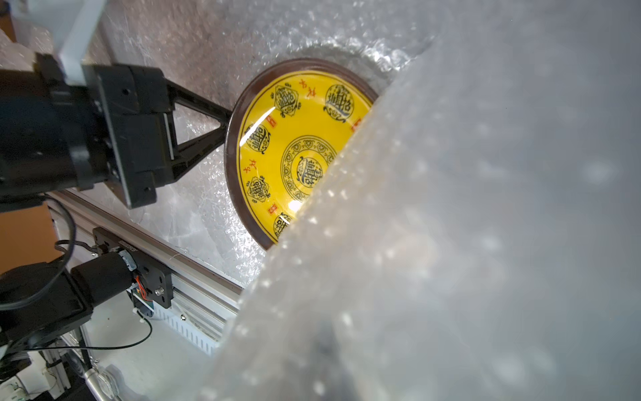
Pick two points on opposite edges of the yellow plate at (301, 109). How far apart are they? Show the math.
Real size ≈ 13.7 cm
Opposite edges: (234, 205), (332, 63)
Apparent size = sqrt((332 - 234)^2 + (205 - 63)^2) = 173 px
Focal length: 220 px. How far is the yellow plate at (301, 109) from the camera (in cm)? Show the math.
Depth = focal length * real size / apparent size = 220 * 13.7 / 173 = 17.4 cm
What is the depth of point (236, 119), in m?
0.192
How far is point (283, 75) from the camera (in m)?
0.168
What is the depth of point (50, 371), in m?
0.881
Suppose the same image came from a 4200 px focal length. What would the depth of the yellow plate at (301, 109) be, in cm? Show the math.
Depth = focal length * real size / apparent size = 4200 * 13.7 / 173 = 332.6 cm
